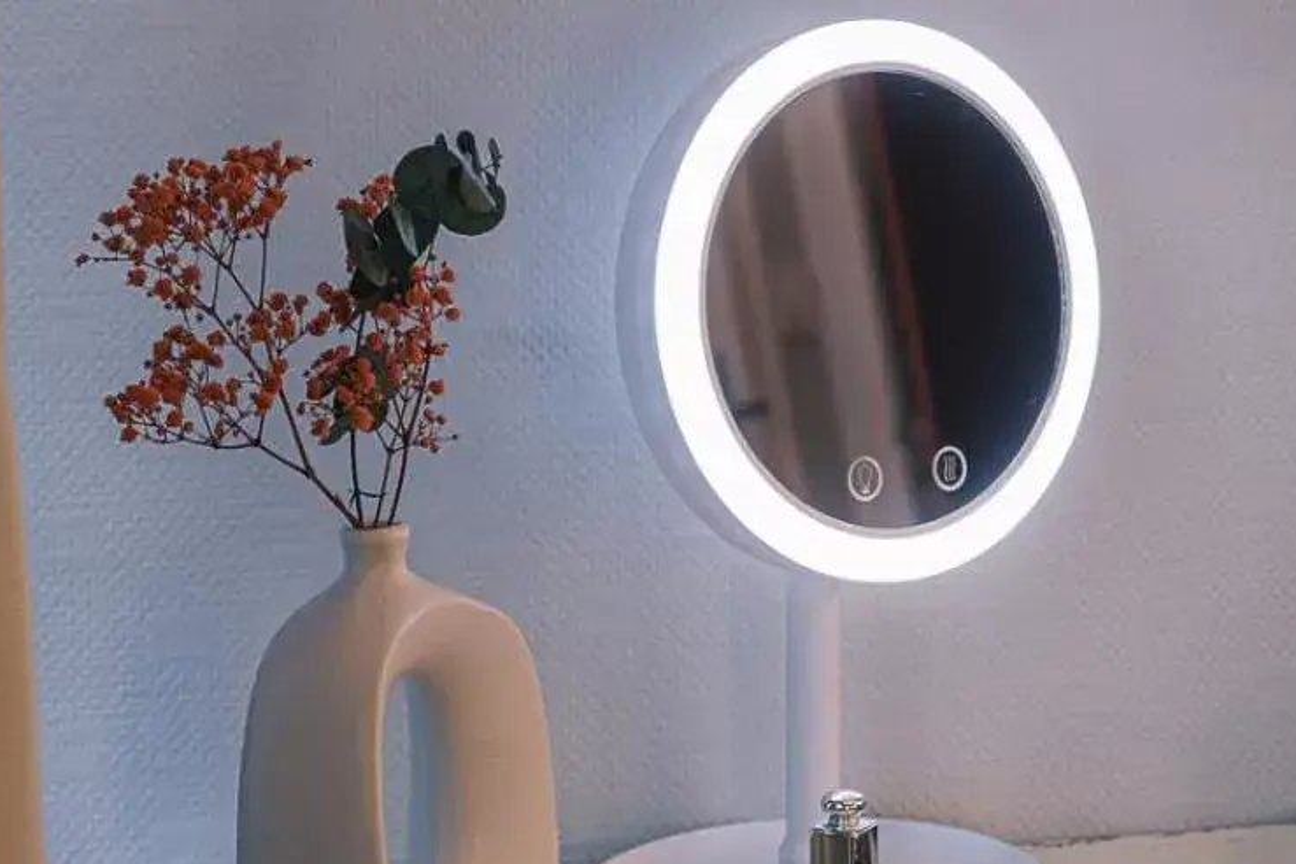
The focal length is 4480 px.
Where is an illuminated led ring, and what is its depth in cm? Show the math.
Pixel: (693, 321)
Edges: (851, 21), (868, 582)
Apparent size = sqrt((868 - 851)^2 + (582 - 21)^2) = 561 px
True size: about 18.3 cm
Distance = focal length * true size / apparent size = 4480 * 18.3 / 561 = 146.1 cm
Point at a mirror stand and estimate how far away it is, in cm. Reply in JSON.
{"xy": [769, 861], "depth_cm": 157.8}
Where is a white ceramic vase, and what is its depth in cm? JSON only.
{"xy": [346, 843], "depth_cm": 134.3}
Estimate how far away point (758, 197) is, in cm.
144.5
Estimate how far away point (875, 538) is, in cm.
148.2
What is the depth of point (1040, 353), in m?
1.509
